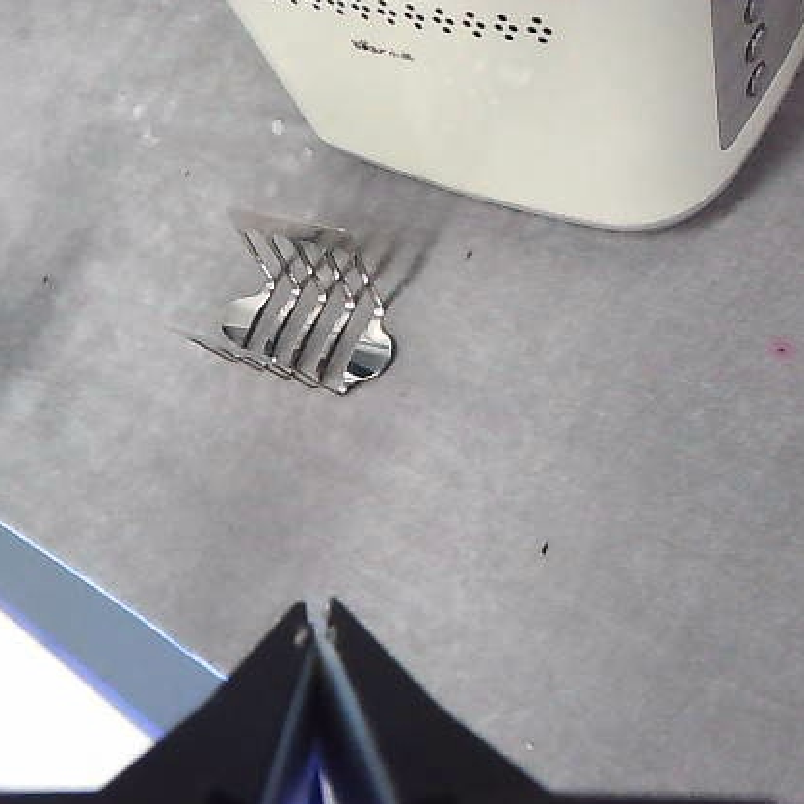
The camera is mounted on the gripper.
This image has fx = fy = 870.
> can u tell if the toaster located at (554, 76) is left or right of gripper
right
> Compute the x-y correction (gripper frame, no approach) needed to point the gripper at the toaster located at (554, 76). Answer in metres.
right: 0.088 and up: 0.087
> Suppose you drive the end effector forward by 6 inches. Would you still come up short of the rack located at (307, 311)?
Yes
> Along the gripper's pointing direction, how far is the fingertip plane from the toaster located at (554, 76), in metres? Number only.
0.254
